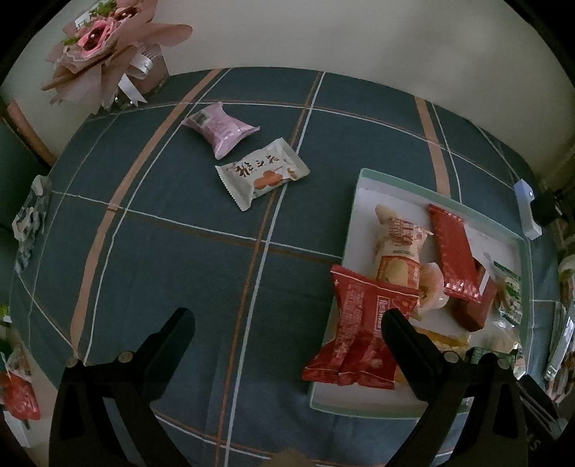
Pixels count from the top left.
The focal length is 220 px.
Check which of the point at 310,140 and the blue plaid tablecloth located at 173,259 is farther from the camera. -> The point at 310,140.
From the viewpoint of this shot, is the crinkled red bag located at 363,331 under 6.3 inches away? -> Yes.
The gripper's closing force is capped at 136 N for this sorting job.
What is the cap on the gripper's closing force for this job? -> The gripper's closing force is capped at 136 N.
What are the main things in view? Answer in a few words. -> Snack packets, a white bin, a striped tablecloth, a wrapped bouquet and black gripper fingers.
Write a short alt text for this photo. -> A gripper's view of a dark checked tablecloth with two loose packets beside a white bin full of snacks.
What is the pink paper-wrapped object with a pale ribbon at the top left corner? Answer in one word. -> Bouquet
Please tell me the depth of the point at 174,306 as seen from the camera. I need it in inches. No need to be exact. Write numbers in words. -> Eight inches.
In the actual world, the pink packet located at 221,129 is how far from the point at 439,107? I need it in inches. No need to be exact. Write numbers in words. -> Seventeen inches.
